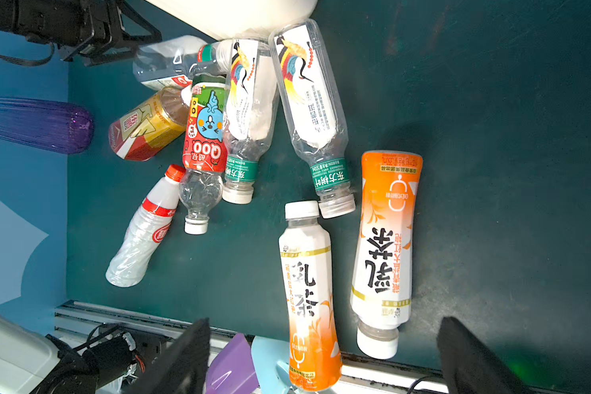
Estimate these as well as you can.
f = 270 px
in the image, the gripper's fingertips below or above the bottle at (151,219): below
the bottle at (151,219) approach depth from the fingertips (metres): 0.29
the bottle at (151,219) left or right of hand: left
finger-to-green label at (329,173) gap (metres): 0.21
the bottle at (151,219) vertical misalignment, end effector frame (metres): down by 0.15
